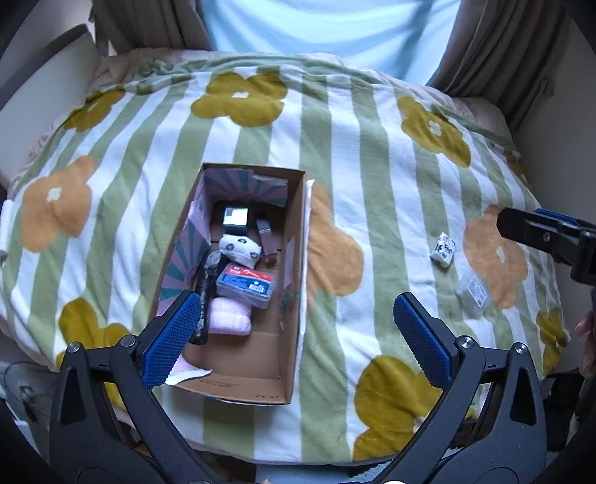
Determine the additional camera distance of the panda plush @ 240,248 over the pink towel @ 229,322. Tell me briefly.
The panda plush @ 240,248 is 5.8 centimetres farther back.
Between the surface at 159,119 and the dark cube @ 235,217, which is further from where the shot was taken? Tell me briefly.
It's the surface at 159,119.
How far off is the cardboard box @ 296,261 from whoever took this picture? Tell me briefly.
28.0 centimetres.
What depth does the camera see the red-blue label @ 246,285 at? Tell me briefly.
The red-blue label @ 246,285 sits about 30.6 centimetres away.
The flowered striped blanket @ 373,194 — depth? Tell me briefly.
I'd estimate 46.2 centimetres.
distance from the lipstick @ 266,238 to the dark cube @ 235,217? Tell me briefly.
Roughly 6.1 centimetres.
